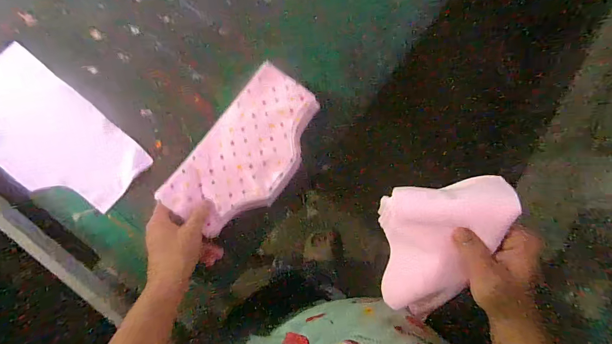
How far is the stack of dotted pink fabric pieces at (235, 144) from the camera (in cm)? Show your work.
Edges: (298, 83), (184, 220)
Real span ≈ 28.6 cm
Apparent span = √((298 - 184)² + (220 - 83)²) = 178 px
Focal length ≈ 340 px
Distance from the camera = focal length × real span / apparent span = 340 × 28.6 / 178 = 54.6 cm
